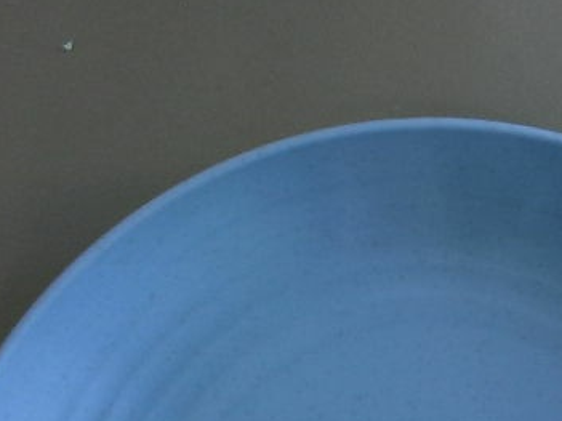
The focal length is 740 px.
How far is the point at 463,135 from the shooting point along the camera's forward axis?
0.536ft

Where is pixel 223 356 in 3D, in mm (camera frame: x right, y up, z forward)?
(-14, -36, 187)

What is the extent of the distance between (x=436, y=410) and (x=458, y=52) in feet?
0.31

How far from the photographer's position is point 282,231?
181 mm

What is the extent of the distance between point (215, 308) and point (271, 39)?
0.248 feet

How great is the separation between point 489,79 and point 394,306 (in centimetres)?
6.6

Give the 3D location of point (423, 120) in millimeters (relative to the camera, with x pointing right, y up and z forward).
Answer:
(32, 20, 164)

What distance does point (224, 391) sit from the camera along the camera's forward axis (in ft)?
0.61

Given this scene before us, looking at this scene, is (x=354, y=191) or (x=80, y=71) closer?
(x=354, y=191)

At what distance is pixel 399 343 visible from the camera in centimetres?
18.2

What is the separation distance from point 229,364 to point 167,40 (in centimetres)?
9.1

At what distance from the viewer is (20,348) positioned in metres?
0.17

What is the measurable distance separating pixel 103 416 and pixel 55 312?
0.03 metres

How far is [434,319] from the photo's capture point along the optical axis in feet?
0.59

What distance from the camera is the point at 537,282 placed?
0.17 metres

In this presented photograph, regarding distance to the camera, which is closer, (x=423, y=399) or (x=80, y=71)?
(x=423, y=399)

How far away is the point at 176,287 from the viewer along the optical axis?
7.18 inches

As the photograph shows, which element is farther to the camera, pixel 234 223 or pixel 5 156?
pixel 5 156

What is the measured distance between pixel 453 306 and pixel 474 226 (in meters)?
0.02

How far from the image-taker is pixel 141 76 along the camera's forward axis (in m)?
0.21

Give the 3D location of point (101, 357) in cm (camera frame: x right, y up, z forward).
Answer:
(-4.2, -3.5, 18.2)
